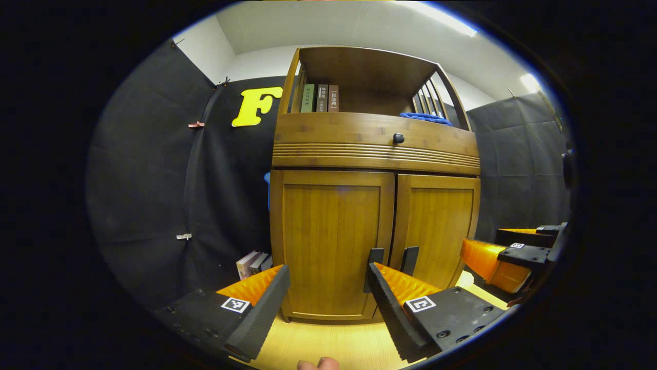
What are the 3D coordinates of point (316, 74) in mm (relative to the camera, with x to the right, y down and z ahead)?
(-55, -621, 613)

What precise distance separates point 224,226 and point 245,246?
0.173 m

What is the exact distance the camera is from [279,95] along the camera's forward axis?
81.2cm

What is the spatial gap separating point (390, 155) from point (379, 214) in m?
0.153

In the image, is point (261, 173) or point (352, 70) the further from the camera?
point (261, 173)

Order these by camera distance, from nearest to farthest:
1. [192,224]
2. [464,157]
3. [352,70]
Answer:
[464,157] < [352,70] < [192,224]

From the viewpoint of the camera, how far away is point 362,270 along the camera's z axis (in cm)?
35.4

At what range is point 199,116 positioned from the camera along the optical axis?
2.247ft

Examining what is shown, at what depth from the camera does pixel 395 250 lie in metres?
0.345

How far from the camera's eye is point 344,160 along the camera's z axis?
0.347 m

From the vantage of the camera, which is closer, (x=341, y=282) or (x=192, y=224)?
(x=341, y=282)

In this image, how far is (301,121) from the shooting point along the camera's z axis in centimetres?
35.8

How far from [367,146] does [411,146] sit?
0.111 meters

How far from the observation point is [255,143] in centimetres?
78.5

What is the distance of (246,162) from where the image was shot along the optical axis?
77.9cm

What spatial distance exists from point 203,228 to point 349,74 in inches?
47.59

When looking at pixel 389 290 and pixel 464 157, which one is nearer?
pixel 389 290

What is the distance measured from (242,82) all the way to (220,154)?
609mm

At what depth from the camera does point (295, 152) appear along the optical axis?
351mm

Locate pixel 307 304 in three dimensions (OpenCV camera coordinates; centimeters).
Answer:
(-6.1, 38.7, 36.6)

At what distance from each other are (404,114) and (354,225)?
41.1cm

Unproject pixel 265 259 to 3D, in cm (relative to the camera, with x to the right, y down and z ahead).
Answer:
(-24.3, 31.4, 55.4)

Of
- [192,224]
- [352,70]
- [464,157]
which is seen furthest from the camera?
[192,224]
